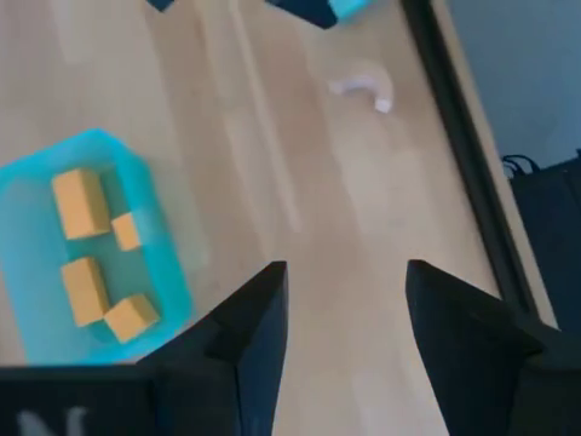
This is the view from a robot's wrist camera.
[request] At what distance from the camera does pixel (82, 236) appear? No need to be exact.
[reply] 37 cm
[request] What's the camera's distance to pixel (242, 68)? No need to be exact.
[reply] 38 cm
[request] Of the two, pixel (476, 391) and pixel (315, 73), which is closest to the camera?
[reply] pixel (476, 391)
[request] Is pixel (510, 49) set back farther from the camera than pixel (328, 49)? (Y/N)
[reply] Y
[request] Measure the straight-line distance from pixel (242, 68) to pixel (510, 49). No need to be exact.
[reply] 103 cm
